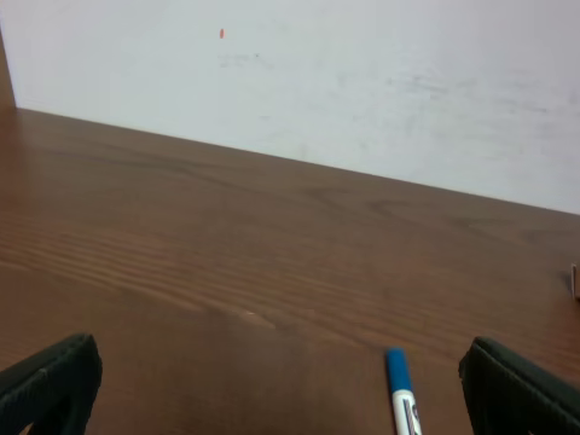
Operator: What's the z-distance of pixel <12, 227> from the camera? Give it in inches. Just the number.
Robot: 15.3
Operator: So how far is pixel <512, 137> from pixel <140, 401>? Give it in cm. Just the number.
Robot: 57.3
